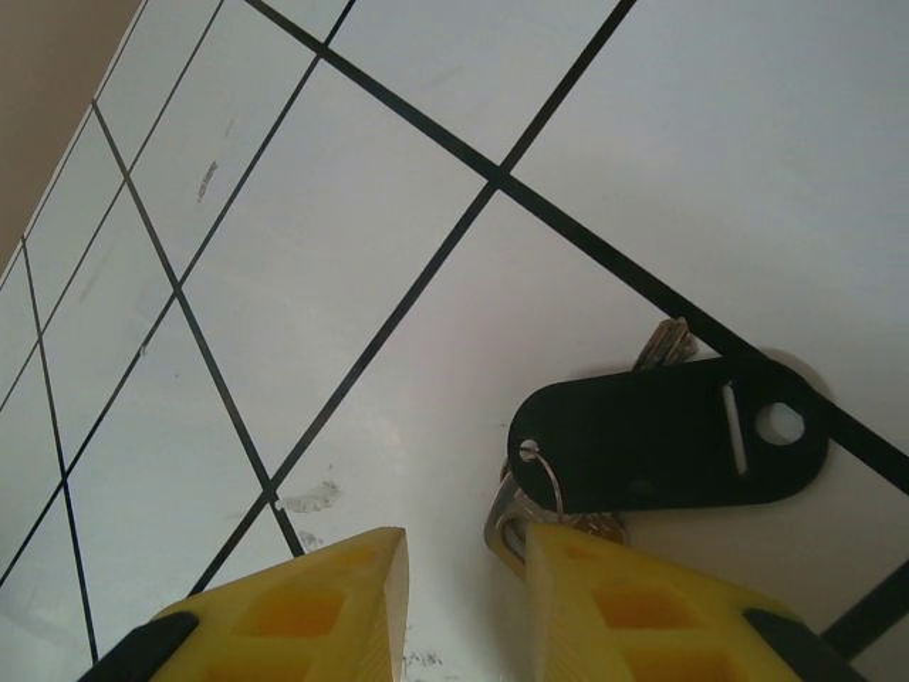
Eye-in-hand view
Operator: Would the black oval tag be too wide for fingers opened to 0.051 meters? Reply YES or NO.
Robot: NO
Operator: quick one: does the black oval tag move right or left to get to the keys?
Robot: left
